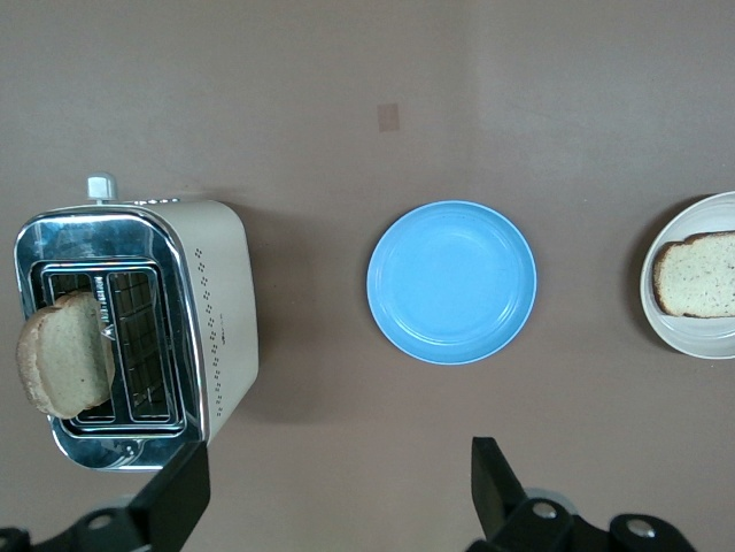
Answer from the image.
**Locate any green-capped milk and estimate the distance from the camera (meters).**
I can't tell, because I don't see any green-capped milk.

**Could you estimate how far the slice near (x=67, y=368) is from the camera, in meters?**
0.374 meters from the camera.

**Going by depth from the camera, is the surface at (x=164, y=432) the nearer one relative to the surface at (x=312, y=384)? Reply YES or NO.**
YES.

**Could you estimate how far the toaster is from the camera, in meters?**
The camera is 0.432 meters from the toaster.

